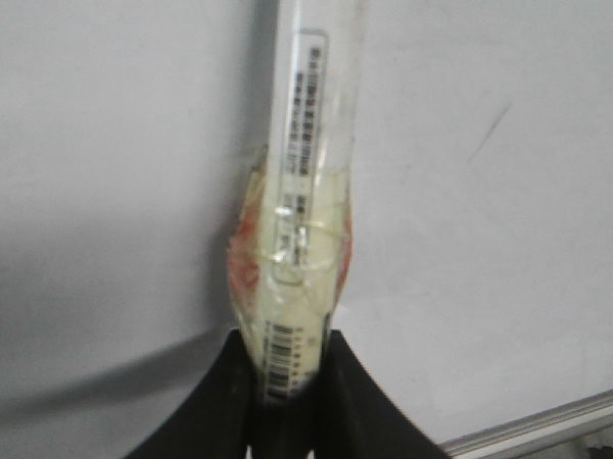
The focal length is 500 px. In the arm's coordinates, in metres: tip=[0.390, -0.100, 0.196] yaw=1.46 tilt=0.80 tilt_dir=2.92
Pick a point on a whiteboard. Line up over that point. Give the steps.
Whiteboard: pixel (114, 116)
Spot straight below the gripper: (284, 367)
Error right in the image ≈ -0.039 m
Error up in the image ≈ 0.040 m
Image right, in the arm's axes = (cos(yaw), sin(yaw)) = (cos(1.46), sin(1.46)) = (0.111, 0.994)
Image up, in the arm's axes = (-sin(yaw), cos(yaw)) = (-0.994, 0.111)
Move = error right × image right + error up × image up = -0.039 × (0.111, 0.994) + 0.040 × (-0.994, 0.111) = (-0.044, -0.034) m
New position = tip + move = (0.390, -0.100) + (-0.044, -0.034) = (0.346, -0.134) m
Distance to move = √((-0.044)² + (-0.034)²) = 0.056 m
Lined up before moving (within 0.02 m)? 0.056 ≥ 0.02, so no
